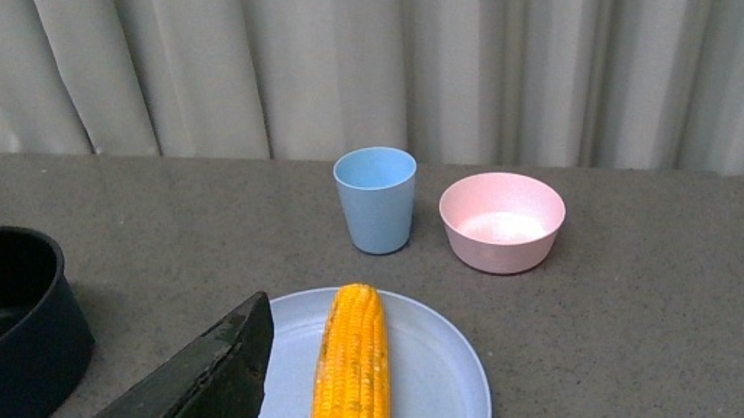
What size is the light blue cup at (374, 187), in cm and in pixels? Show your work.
True span ≈ 10.6 cm
Opposite edges: (374, 147), (374, 253)
Apparent span = 253 - 147 = 106 px
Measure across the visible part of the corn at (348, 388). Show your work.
True span ≈ 4.7 cm
Opposite edges: (315, 388), (389, 388)
Apparent span = 389 - 315 = 74 px
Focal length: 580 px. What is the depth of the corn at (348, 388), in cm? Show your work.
Depth = focal length × true span / apparent span = 580 × 4.7 / 74 = 36.8 cm
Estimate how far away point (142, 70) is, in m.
0.69
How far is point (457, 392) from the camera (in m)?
0.41
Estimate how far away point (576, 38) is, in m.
0.64
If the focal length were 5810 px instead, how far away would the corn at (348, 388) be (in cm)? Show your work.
Depth = focal length × true span / apparent span = 5810 × 4.7 / 74 = 369.0 cm
